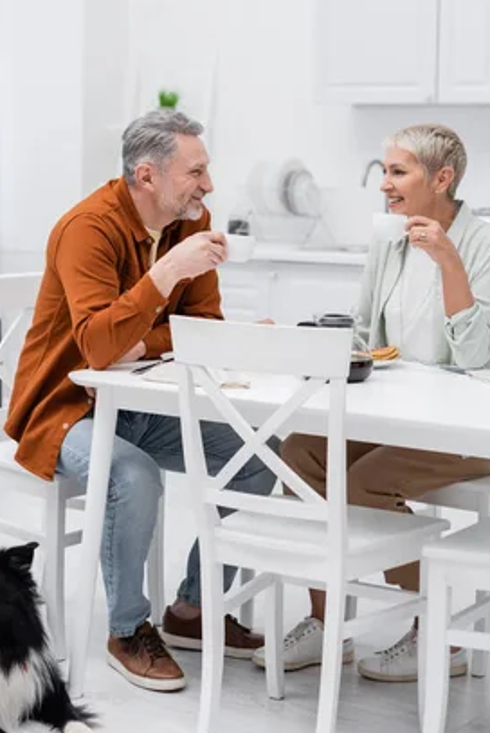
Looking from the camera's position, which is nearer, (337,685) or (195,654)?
(337,685)

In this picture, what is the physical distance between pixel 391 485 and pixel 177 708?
2.11ft

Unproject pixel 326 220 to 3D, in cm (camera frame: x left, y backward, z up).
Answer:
(-35, -646, 63)

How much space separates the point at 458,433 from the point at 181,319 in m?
0.53

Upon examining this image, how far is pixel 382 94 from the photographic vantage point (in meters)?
5.93

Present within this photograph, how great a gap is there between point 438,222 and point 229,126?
353 centimetres

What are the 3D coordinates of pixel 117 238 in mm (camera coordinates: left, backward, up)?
(274, -3220, 276)

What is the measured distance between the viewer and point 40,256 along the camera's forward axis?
6862 mm

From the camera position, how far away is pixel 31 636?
2902 millimetres

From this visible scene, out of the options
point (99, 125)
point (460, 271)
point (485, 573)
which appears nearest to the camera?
point (485, 573)

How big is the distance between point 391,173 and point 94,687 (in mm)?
1303

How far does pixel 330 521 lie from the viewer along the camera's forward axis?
2.66 meters

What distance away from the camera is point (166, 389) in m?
2.91

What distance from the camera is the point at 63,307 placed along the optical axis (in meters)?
3.24

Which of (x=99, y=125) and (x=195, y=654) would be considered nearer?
(x=195, y=654)

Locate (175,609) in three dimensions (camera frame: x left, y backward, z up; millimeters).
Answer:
(162, -3522, -567)

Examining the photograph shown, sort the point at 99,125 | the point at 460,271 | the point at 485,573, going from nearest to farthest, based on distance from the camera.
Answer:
the point at 485,573 → the point at 460,271 → the point at 99,125

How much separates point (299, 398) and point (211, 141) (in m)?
4.33

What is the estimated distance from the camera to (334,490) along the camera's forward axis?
2642 millimetres

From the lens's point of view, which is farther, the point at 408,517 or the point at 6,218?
the point at 6,218

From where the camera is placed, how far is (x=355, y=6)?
590cm

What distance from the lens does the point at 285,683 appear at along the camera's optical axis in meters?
3.27

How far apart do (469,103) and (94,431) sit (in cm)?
329
